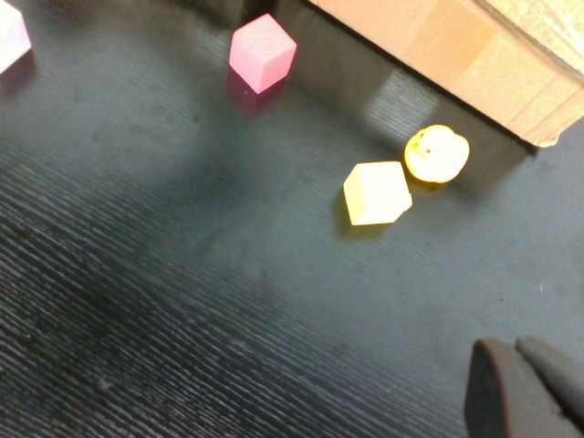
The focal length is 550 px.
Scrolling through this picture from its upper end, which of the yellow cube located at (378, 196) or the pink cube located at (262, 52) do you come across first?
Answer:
the pink cube
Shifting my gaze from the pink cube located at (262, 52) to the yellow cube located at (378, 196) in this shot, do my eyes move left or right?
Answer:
right
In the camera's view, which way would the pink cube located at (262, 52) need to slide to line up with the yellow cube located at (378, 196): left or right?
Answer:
right
